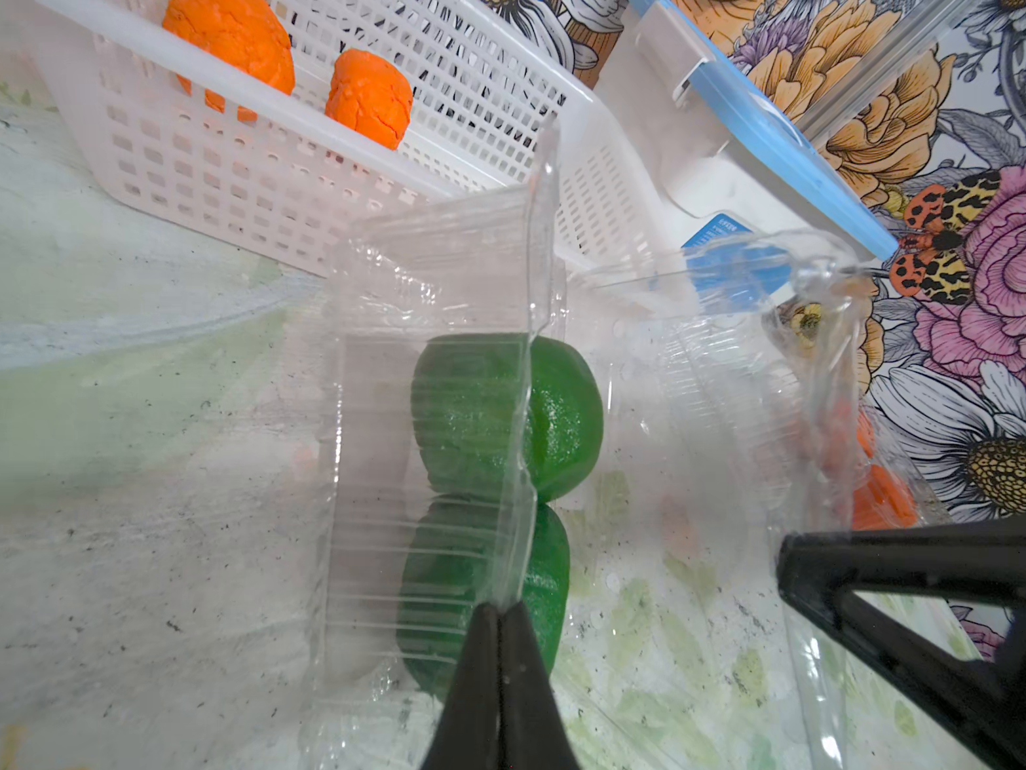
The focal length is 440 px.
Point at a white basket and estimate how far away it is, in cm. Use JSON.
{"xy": [270, 184], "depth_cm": 19.2}
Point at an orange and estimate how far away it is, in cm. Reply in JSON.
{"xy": [235, 31], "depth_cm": 23.5}
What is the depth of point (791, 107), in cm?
65.4
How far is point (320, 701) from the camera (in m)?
0.16
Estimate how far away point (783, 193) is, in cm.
37.0
